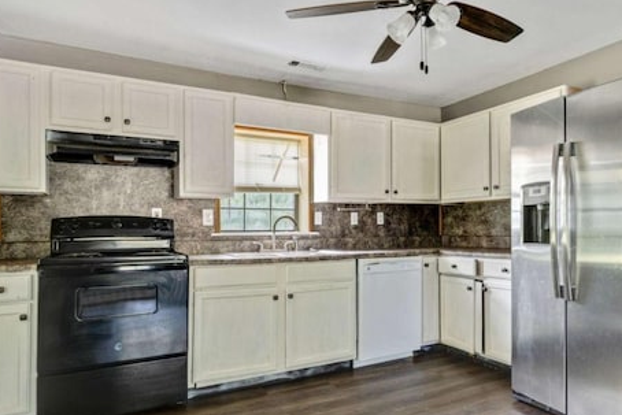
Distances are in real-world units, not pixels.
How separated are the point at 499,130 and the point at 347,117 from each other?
1278mm

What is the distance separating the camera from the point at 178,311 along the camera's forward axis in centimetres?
270

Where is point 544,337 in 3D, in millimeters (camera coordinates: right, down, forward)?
(1407, 786, 2489)

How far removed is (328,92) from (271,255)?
171 cm

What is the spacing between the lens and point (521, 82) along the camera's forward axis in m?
3.75

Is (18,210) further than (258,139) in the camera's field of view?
No

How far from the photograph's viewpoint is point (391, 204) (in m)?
4.34

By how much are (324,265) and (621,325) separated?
1864 mm

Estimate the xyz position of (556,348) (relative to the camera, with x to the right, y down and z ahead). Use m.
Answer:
(1.44, 0.83, 2.41)

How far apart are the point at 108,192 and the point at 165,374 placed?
4.55 feet

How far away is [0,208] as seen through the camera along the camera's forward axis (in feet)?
9.42

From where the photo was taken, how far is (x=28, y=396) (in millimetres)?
2316

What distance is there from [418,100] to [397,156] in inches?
33.3

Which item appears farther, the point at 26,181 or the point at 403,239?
the point at 403,239

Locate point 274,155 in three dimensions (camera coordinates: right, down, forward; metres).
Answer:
(-0.32, -0.46, 3.82)

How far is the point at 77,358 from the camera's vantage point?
2.42 m

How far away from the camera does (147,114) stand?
3.01 m

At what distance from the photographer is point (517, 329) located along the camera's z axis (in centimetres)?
270

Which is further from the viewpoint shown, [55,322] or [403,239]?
[403,239]

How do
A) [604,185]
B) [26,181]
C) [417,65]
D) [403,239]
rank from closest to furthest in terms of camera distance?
[604,185] → [26,181] → [417,65] → [403,239]

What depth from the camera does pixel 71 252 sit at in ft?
8.81

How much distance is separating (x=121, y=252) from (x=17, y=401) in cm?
97

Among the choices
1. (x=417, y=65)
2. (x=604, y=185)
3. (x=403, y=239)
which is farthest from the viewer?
(x=403, y=239)
